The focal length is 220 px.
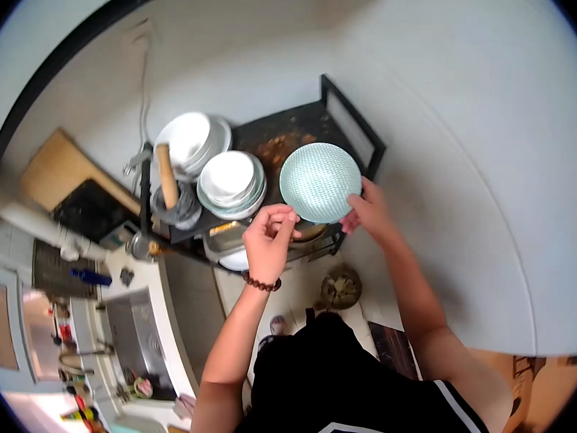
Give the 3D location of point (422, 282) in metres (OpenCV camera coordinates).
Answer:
(0.244, 0.121, 0.338)

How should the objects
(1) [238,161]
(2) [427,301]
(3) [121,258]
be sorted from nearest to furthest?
(2) [427,301]
(1) [238,161]
(3) [121,258]

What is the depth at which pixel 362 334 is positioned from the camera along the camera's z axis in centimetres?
136.1

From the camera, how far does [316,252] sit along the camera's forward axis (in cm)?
144.8

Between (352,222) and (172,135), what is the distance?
0.548 metres

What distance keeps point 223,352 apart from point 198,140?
1.795 ft

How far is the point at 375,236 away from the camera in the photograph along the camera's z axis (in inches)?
14.49

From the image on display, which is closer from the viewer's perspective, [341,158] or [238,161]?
[341,158]

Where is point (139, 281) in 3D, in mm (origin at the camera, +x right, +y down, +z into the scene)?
(-699, 310, 843)

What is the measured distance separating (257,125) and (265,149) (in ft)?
0.347

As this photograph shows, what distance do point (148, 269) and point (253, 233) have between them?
0.797 m

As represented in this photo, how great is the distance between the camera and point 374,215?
364 millimetres

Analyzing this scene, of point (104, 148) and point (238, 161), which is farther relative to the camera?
point (104, 148)

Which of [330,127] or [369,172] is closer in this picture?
[369,172]

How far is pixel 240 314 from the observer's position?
0.336 meters

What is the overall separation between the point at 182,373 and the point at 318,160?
0.949 metres

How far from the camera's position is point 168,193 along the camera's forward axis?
1.489 ft

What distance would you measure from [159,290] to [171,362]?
12.91 inches

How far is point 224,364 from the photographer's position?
0.318 meters

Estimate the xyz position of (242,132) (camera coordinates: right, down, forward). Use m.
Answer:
(-0.141, -0.257, 0.636)

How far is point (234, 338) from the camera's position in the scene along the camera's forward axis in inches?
12.97

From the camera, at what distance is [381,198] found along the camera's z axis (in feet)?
1.241

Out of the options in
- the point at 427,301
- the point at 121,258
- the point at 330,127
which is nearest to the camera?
the point at 427,301
